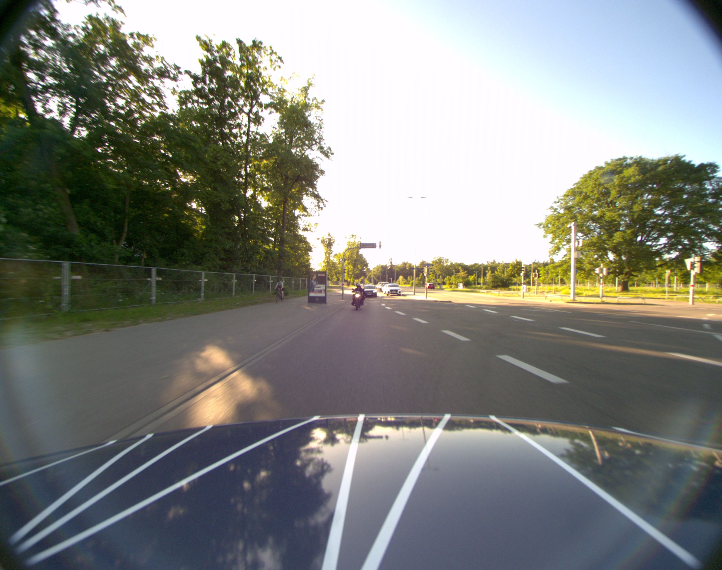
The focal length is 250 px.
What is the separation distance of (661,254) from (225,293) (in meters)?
57.7

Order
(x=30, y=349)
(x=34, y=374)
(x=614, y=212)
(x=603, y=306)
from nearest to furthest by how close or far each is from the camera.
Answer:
(x=34, y=374)
(x=30, y=349)
(x=603, y=306)
(x=614, y=212)

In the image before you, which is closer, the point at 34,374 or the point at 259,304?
the point at 34,374

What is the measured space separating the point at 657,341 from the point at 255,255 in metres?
26.3

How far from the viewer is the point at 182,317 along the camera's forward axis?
10.6 meters

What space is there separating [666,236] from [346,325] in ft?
143

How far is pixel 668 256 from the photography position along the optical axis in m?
36.3

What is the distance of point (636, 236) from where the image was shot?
35.8 meters

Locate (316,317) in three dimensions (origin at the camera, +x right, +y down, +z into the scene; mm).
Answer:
(-2205, 1420, 12279)

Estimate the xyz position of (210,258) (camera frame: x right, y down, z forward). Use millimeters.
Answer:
(-12104, -2337, 20242)

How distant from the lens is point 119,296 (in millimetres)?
12495

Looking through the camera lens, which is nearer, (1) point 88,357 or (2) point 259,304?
(1) point 88,357

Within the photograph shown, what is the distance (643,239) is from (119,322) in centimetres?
5578

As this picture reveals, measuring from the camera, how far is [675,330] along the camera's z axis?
8403 mm

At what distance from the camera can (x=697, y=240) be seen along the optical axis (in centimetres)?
3377

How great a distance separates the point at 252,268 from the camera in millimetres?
25225

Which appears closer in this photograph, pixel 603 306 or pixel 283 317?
pixel 283 317

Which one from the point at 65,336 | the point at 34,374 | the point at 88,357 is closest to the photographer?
the point at 34,374

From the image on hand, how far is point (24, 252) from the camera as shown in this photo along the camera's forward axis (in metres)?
9.40

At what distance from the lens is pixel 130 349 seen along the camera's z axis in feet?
19.7

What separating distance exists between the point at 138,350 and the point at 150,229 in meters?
16.6

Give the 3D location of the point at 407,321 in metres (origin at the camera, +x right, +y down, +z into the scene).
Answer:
(1.93, 1.44, 10.71)

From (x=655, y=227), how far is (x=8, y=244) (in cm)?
5649
